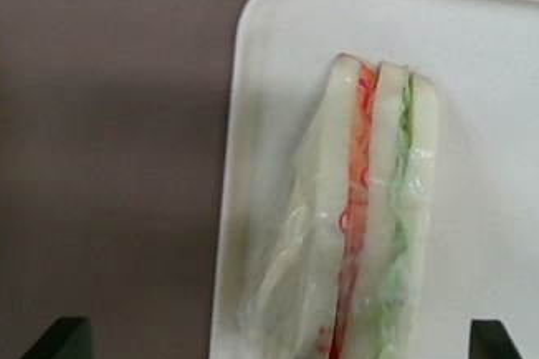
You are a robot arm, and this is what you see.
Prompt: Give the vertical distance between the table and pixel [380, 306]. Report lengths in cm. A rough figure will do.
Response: 6 cm

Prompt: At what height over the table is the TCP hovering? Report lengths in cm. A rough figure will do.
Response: 14 cm

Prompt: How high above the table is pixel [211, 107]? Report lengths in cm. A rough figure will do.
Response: 0 cm

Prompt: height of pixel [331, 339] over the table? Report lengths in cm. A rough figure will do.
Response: 6 cm

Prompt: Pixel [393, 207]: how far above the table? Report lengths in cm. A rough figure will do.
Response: 3 cm

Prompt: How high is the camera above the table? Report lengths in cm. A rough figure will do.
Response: 29 cm

